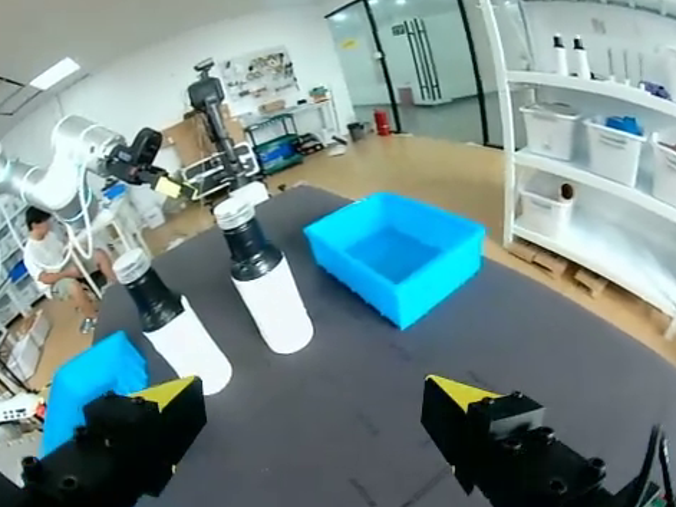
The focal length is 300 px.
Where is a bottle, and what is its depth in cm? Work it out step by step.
Pixel: (261, 276)
Edges: (236, 287), (286, 262)
Span in the image = sqrt((286 - 236)^2 + (287 - 262)^2) = 56 px
Real span ≈ 6.1 cm
Distance = focal length * real span / span in the image = 300 * 6.1 / 56 = 32.7 cm
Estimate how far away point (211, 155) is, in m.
3.394
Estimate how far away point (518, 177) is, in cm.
131.4
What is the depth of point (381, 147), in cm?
366.1
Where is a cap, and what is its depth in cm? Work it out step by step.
Pixel: (233, 213)
Edges: (217, 220), (251, 203)
Span in the image = sqrt((251 - 217)^2 + (220 - 203)^2) = 38 px
Real span ≈ 3.6 cm
Distance = focal length * real span / span in the image = 300 * 3.6 / 38 = 28.4 cm
